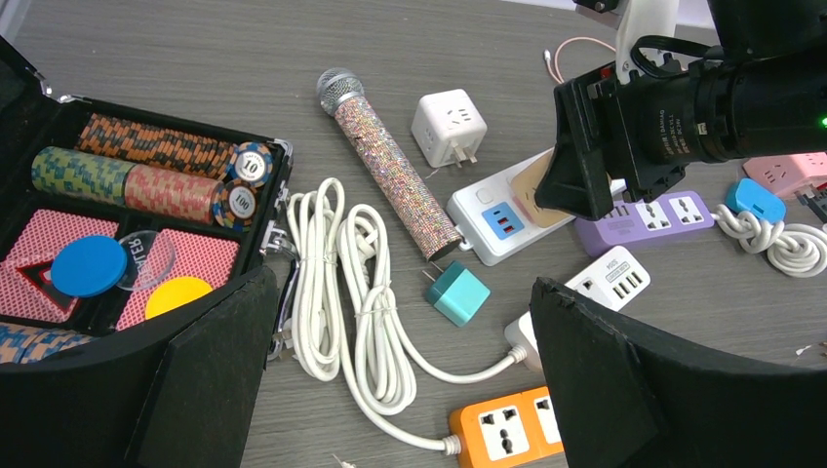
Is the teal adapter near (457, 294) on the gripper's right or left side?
Hmm, right.

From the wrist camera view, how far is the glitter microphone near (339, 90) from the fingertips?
roughly 33.5 cm

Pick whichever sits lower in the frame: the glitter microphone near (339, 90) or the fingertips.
In the frame, the fingertips appear lower than the glitter microphone near (339, 90).

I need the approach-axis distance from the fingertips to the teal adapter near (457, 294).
Approximately 11.6 cm.

